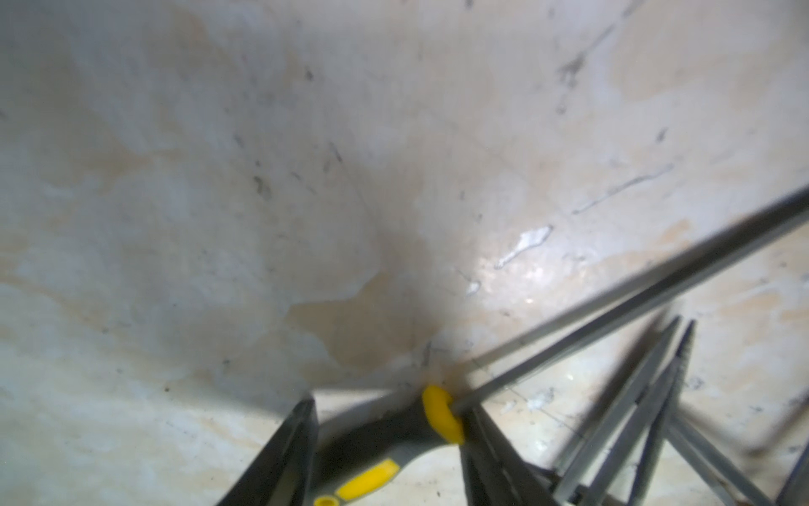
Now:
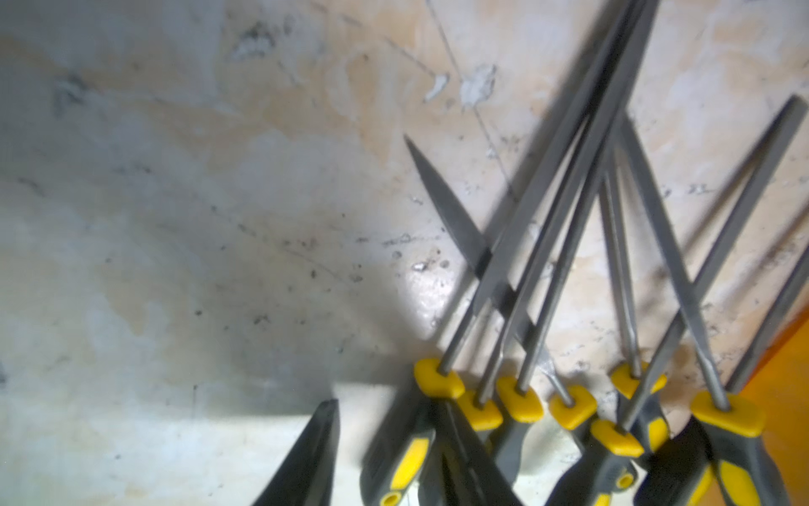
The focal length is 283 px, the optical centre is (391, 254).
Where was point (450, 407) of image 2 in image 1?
moved
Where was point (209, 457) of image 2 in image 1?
out of view
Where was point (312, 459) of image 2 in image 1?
on the gripper
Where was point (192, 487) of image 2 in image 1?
out of view
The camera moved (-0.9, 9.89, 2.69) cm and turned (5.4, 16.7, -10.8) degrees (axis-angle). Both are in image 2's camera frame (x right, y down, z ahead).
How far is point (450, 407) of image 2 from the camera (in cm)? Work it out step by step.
In image 1: it moved, so can't triangulate
Depth by eye ≈ 8.7 cm
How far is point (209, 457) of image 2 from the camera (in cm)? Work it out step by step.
In image 1: out of view, so can't triangulate
Depth by eye ≈ 9.8 cm
